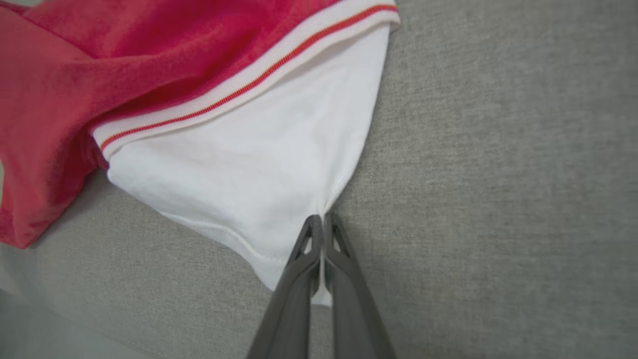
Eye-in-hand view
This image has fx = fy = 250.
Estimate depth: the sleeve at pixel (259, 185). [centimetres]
10.4
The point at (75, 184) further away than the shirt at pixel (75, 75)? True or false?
true
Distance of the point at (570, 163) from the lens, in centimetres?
7.1
